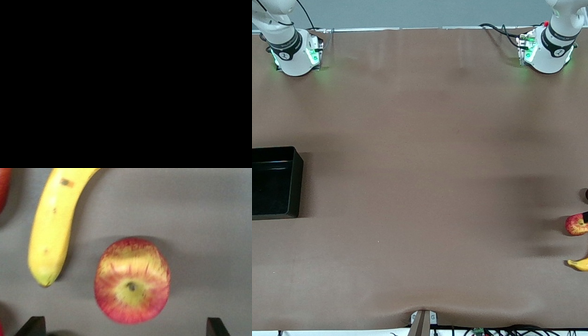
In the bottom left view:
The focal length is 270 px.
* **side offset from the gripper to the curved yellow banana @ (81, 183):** left 0.044 m
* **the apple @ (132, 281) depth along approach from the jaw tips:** 0.066 m
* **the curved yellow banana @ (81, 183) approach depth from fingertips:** 0.086 m
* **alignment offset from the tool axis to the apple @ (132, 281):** right 0.002 m, up 0.013 m
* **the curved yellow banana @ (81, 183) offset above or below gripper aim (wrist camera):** up 0.095 m
